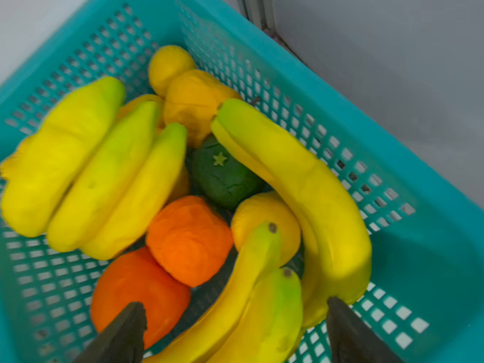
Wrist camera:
The sideways direction that takes the gripper toward the lemon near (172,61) is left.
To line up with the teal basket near (444,301), the gripper should sidestep right.
Sliding the teal basket near (444,301) over to the lemon would move it in the image in this vertical direction: up.
toward the lemon, the camera-relative depth direction for the teal basket near (444,301): farther
